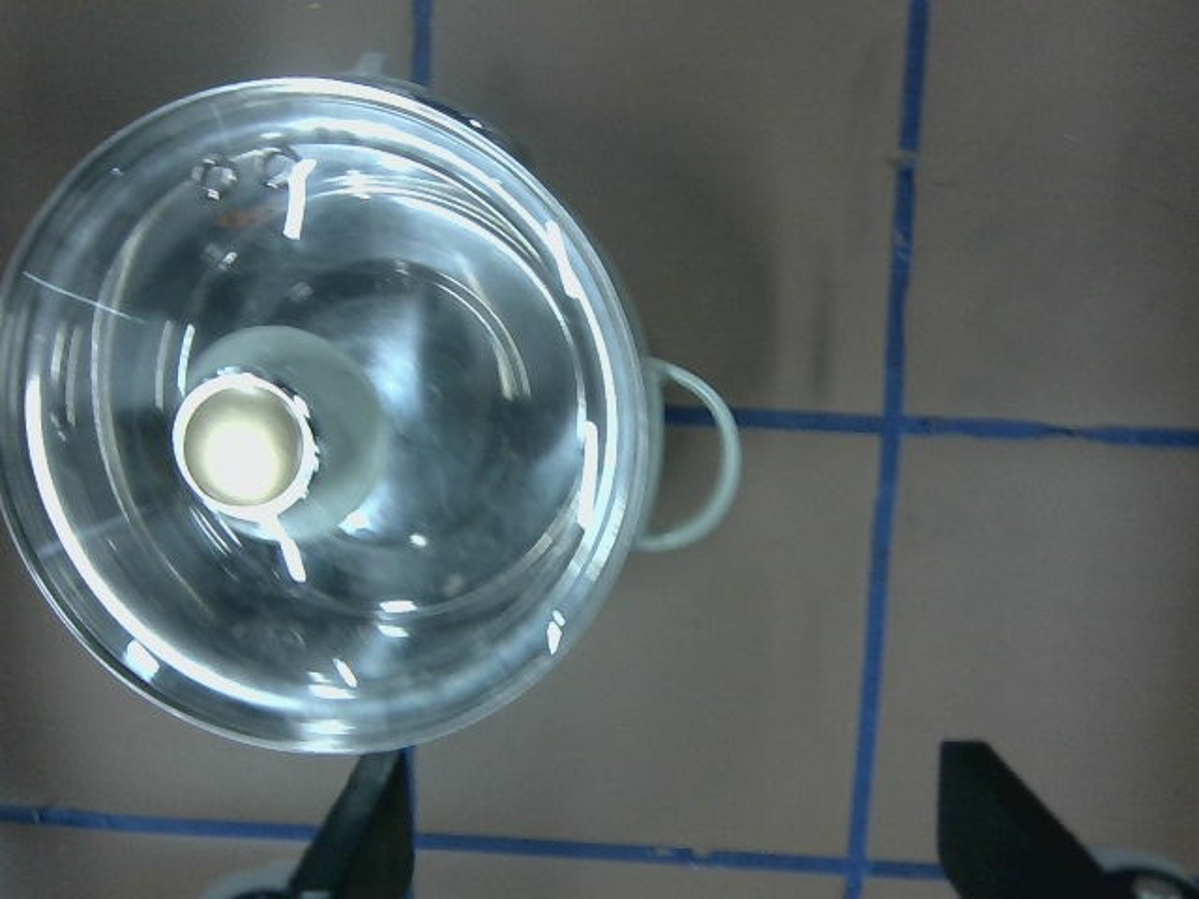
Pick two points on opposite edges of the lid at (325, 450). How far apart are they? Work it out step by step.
Actual size ≈ 24.3 cm
Edges: (325, 79), (325, 750)
Size in the image = 750 − 79 = 671 px
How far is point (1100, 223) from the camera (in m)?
0.428
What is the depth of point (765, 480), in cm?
44.7
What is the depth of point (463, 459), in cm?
39.2
